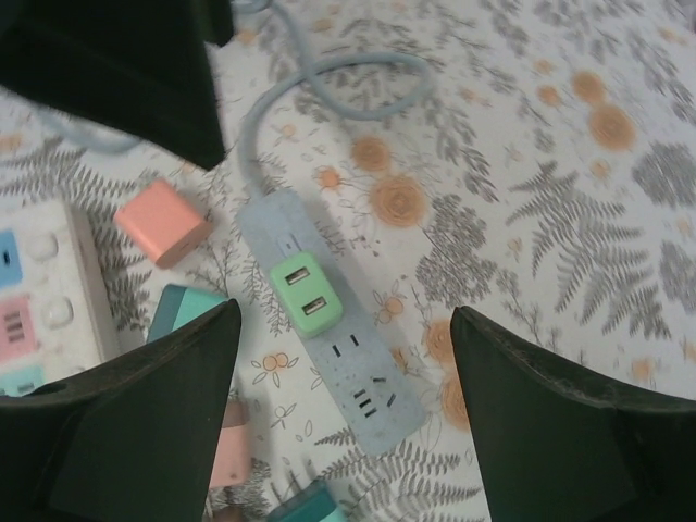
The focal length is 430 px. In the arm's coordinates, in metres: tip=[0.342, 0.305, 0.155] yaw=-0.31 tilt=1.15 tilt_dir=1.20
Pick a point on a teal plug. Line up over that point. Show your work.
Teal plug: pixel (306, 293)
Where the gripper would land: (325, 342)
Offset right in the picture ≈ -0.013 m
Offset up in the picture ≈ 0.021 m
Picture right, in the arm's axes = (cos(yaw), sin(yaw)) = (cos(-0.31), sin(-0.31)) = (0.952, -0.305)
Picture up, in the arm's axes = (-sin(yaw), cos(yaw)) = (0.305, 0.952)
Move = offset right · picture right + offset up · picture up = -0.013 · (0.952, -0.305) + 0.021 · (0.305, 0.952) = (-0.006, 0.024) m
Goal = tip + move = (0.342, 0.305) + (-0.006, 0.024) = (0.336, 0.329) m
Distance to move = √((-0.006)² + 0.024²) = 0.025 m
Lined up to begin with (within 0.02 m)? 0.025 ≥ 0.02, so no
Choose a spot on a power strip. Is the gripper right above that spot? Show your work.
Power strip: pixel (377, 402)
Where the gripper would land: (325, 342)
Offset right in the picture ≈ 0.032 m
Offset up in the picture ≈ -0.035 m
Picture right, in the arm's axes = (cos(yaw), sin(yaw)) = (cos(-0.31), sin(-0.31)) = (0.952, -0.305)
Picture up, in the arm's axes = (-sin(yaw), cos(yaw)) = (0.305, 0.952)
Move = offset right · picture right + offset up · picture up = 0.032 · (0.952, -0.305) + (-0.035) · (0.305, 0.952) = (0.020, -0.043) m
Goal = tip + move = (0.342, 0.305) + (0.020, -0.043) = (0.362, 0.262) m
Distance to move = √(0.020² + (-0.043)²) = 0.047 m
Lined up (within 0.02 m)? 0.047 ≥ 0.02, so no
